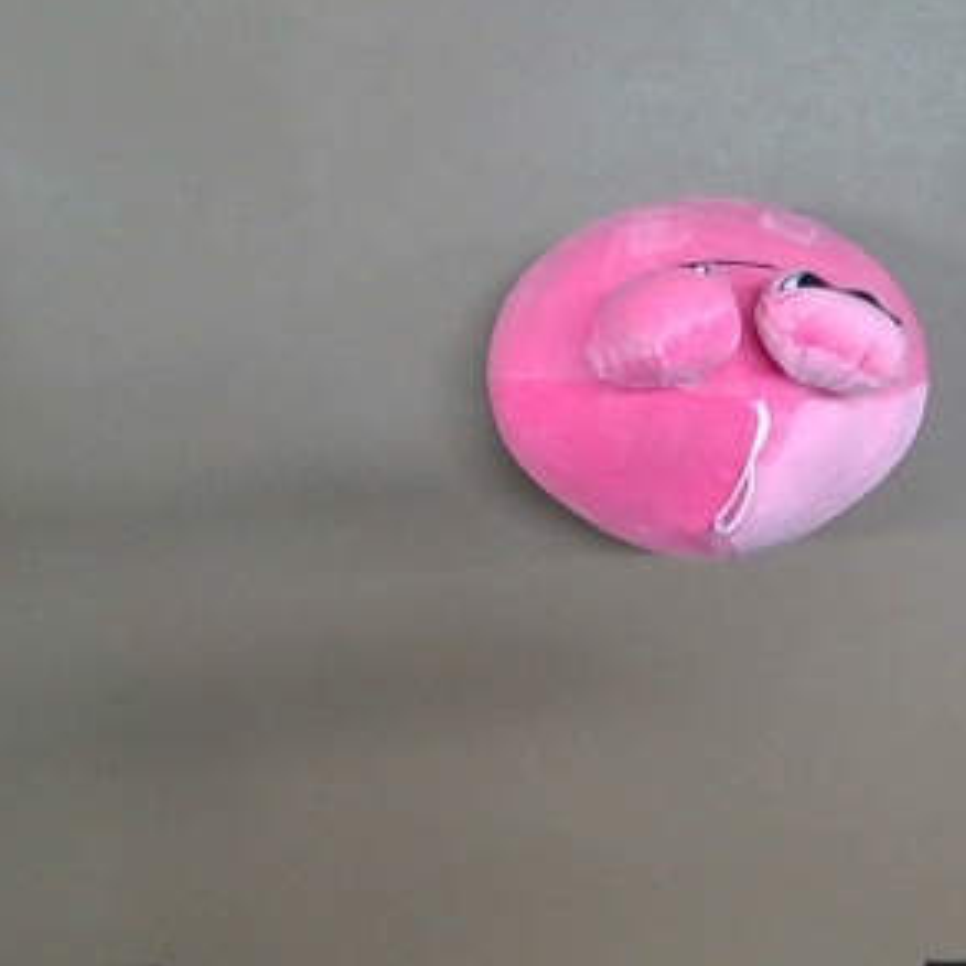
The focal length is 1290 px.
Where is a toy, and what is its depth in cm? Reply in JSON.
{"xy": [702, 368], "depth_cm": 44.8}
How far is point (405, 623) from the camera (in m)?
0.659
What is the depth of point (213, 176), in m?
0.613
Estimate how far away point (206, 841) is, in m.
0.686
